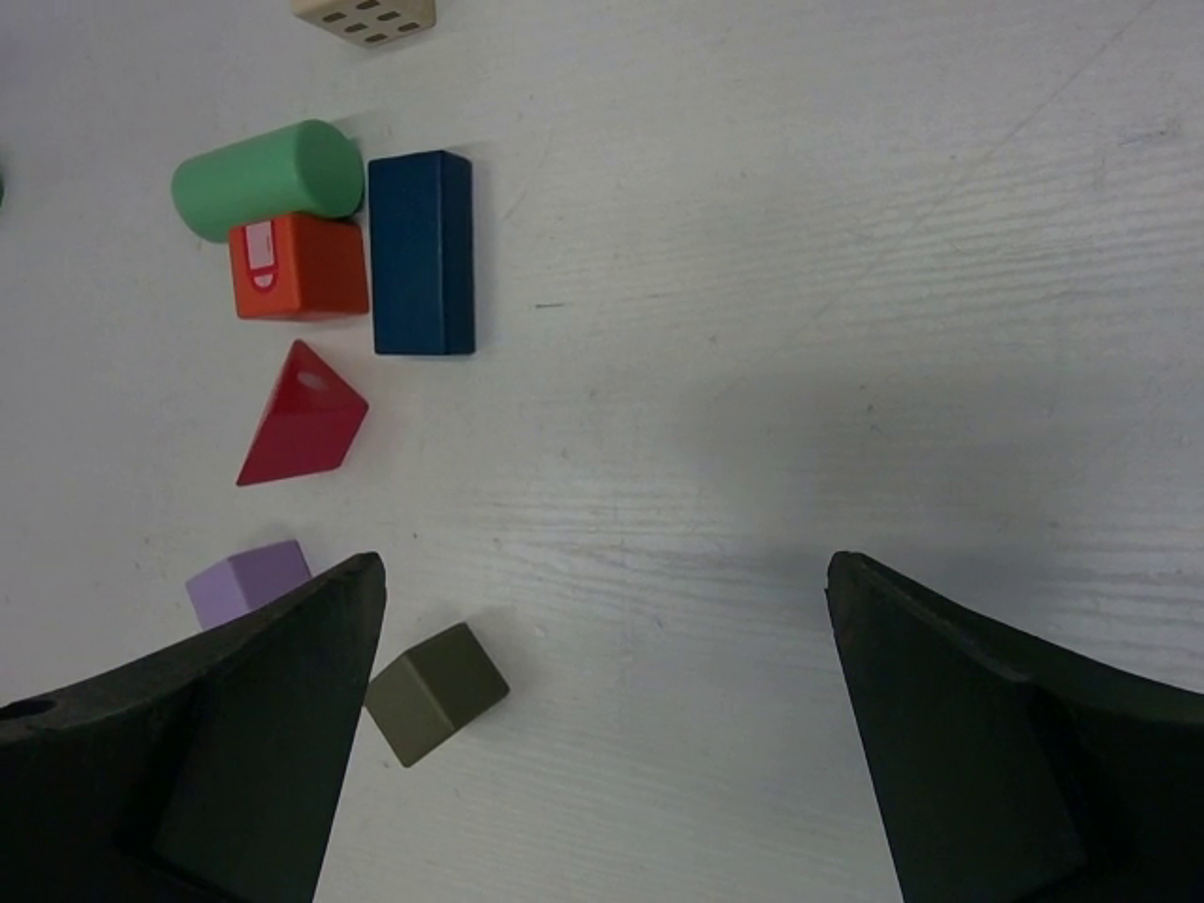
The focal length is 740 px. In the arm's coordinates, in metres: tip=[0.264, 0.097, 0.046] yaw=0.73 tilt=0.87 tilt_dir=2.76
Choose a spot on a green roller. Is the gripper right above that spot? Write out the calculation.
Green roller: pixel (303, 168)
Spot straight below the gripper: (714, 505)
Offset right in the image ≈ -0.119 m
Offset up in the image ≈ 0.097 m
Image right, in the arm's axes = (cos(yaw), sin(yaw)) = (cos(0.73), sin(0.73)) = (0.745, 0.667)
Image up, in the arm's axes = (-sin(yaw), cos(yaw)) = (-0.667, 0.745)
Move = offset right × image right + offset up × image up = -0.119 × (0.745, 0.667) + 0.097 × (-0.667, 0.745) = (-0.153, -0.007) m
Target = tip + move = (0.264, 0.097) + (-0.153, -0.007) = (0.111, 0.090) m
Distance to move = √((-0.153)² + (-0.007)²) = 0.153 m
Lined up (within 0.02 m)? 0.153 ≥ 0.02, so no
